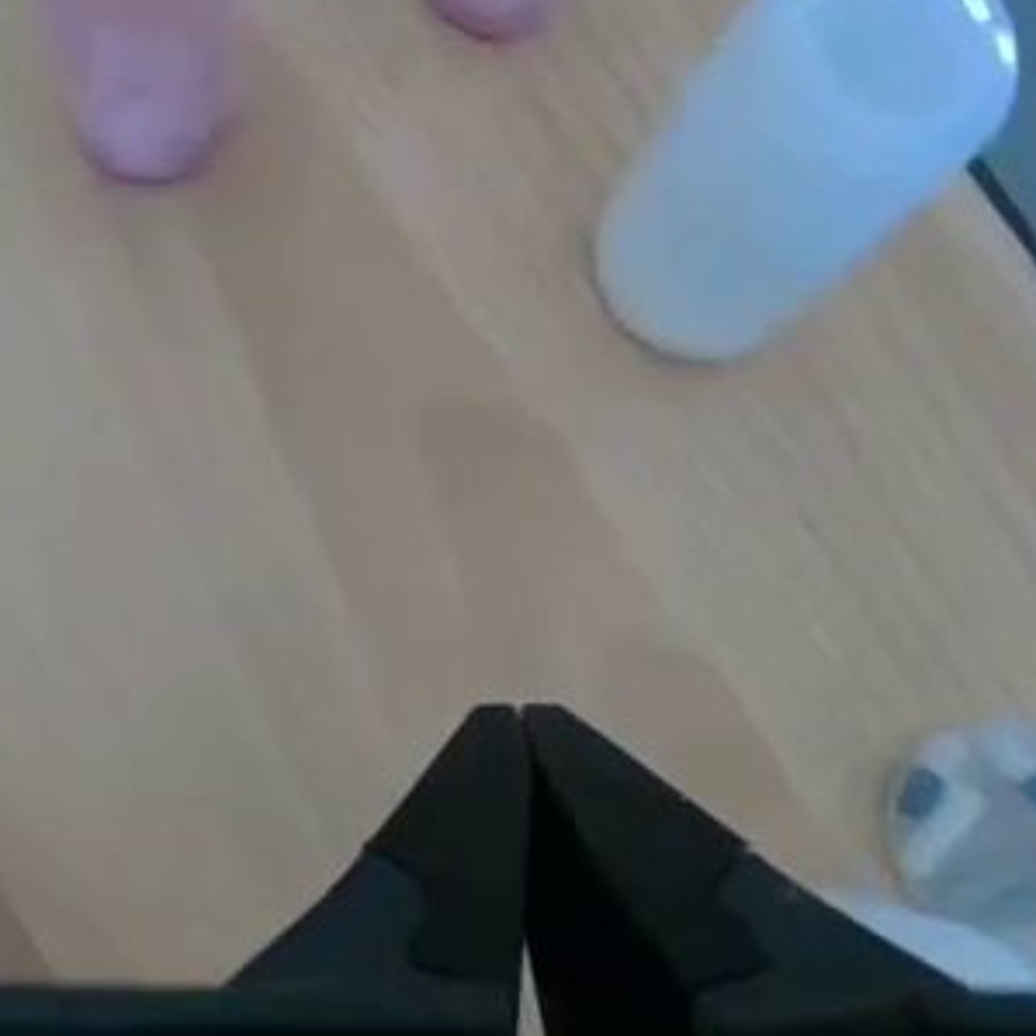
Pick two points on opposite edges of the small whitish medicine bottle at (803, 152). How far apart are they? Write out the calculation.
Physical span ≈ 3.2 cm
Opposite edges: (707, 56), (886, 235)
Span in the image = √((886 − 707)² + (235 − 56)²) = 253 px
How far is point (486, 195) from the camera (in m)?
0.180
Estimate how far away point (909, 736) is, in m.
0.172
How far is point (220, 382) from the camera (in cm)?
16.9
